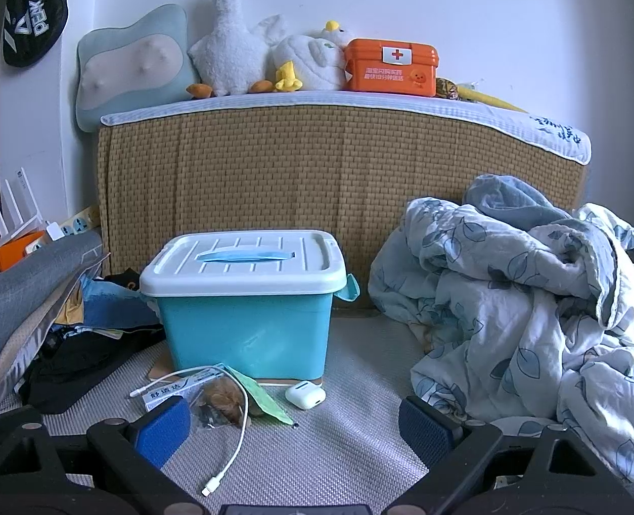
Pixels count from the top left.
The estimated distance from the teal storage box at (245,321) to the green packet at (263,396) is 3.8 inches.
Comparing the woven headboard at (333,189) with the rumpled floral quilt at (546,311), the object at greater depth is the woven headboard.
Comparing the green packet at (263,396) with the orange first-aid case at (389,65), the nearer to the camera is the green packet.
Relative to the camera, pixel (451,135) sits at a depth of 28.8 inches.
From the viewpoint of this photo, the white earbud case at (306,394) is 17.5 inches away.
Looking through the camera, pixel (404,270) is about 24.9 inches away.
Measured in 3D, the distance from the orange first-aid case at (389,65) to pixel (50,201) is 33.0 inches.
